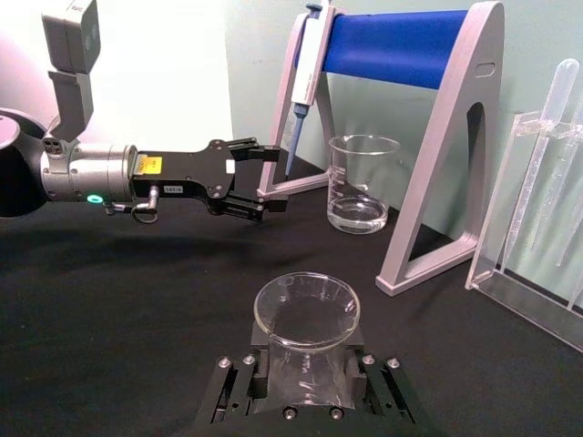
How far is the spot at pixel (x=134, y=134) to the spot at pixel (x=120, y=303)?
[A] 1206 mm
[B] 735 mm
[B] 735 mm
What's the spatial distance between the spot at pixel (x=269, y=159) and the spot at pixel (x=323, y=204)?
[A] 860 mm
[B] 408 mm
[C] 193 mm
[C] 193 mm
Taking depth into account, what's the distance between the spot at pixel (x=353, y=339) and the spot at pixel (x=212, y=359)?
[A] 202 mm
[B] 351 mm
[A] 202 mm
